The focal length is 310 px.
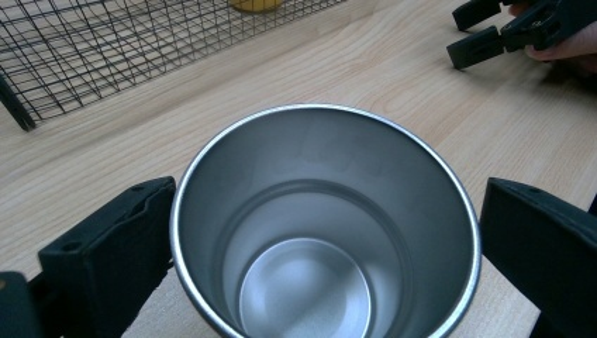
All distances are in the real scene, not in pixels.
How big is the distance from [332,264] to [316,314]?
23 mm

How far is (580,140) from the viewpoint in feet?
0.752

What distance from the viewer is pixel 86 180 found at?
0.591 ft

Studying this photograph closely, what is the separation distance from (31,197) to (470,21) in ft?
1.331

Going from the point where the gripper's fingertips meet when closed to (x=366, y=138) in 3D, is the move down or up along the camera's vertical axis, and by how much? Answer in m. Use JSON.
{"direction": "up", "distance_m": 0.018}

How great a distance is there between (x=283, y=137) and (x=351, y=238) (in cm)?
5.6

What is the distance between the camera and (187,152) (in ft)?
0.651

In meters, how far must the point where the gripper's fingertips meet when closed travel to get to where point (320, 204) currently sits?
0.018

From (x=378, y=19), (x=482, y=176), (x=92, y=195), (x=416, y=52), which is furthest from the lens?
(x=378, y=19)

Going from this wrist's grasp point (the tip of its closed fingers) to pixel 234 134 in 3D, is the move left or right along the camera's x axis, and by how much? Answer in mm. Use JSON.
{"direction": "left", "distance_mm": 29}

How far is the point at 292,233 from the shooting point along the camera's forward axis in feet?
0.456

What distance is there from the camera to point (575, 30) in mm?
228

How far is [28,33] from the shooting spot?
0.274 meters

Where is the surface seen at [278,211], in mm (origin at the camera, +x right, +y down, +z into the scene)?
(-9, 18, 130)

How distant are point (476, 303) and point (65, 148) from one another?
254mm

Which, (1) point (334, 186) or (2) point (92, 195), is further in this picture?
(2) point (92, 195)

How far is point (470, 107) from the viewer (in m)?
0.246

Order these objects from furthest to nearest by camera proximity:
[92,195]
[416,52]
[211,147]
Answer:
[416,52] → [92,195] → [211,147]

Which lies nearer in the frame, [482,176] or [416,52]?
[482,176]

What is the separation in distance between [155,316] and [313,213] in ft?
0.279

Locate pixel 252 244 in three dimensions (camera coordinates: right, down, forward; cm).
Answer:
(-1.9, 3.2, 12.9)

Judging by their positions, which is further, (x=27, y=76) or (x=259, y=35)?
(x=259, y=35)

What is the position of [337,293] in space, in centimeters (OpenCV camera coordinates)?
(1.7, 5.5, 13.6)

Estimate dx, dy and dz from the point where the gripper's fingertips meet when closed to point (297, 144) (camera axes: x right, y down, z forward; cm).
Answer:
(-1.0, -1.6, -0.3)

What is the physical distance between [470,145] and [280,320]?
179 mm

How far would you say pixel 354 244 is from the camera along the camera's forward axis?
133 mm

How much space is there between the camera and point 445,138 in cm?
22.1
